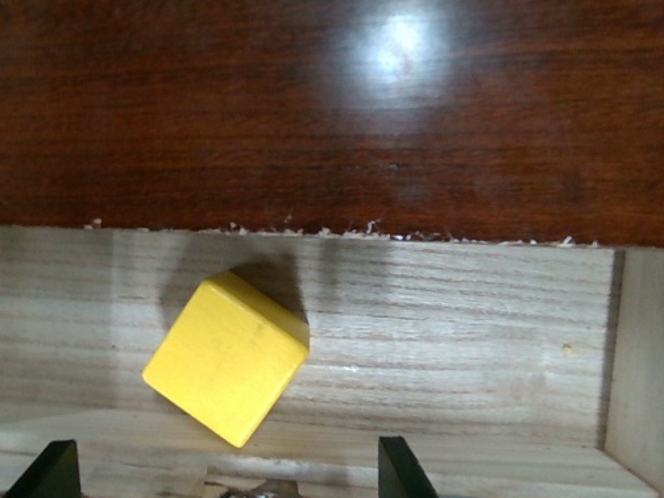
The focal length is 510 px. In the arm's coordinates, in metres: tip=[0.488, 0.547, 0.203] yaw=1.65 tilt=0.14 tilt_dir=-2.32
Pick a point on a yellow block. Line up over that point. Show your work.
Yellow block: pixel (235, 348)
Where the gripper would land: (242, 414)
Error right in the image ≈ -0.003 m
Error up in the image ≈ 0.026 m
Image right, in the arm's axes = (cos(yaw), sin(yaw)) = (cos(1.65), sin(1.65)) = (-0.079, 0.997)
Image up, in the arm's axes = (-sin(yaw), cos(yaw)) = (-0.997, -0.079)
Move = error right · image right + error up · image up = -0.003 · (-0.079, 0.997) + 0.026 · (-0.997, -0.079) = (-0.026, -0.005) m
New position = tip + move = (0.488, 0.547) + (-0.026, -0.005) = (0.462, 0.542) m
Length of the move = √((-0.026)² + (-0.005)²) = 0.026 m
Lined up before the move (within 0.02 m)? 0.026 ≥ 0.02, so no
